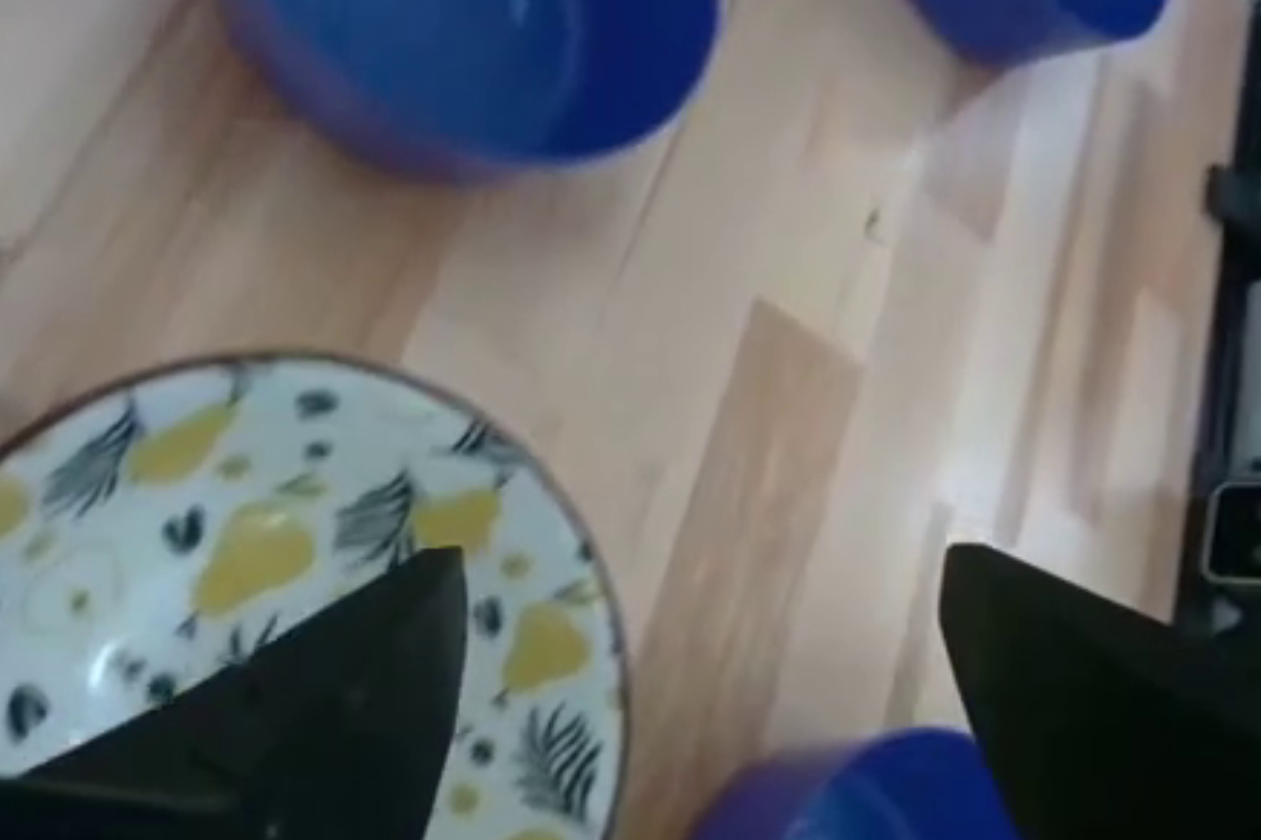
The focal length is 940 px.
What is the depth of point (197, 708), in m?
0.066
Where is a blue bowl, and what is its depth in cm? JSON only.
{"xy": [480, 33], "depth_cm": 24.7}
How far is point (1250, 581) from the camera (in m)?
0.363
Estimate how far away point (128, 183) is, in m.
0.199
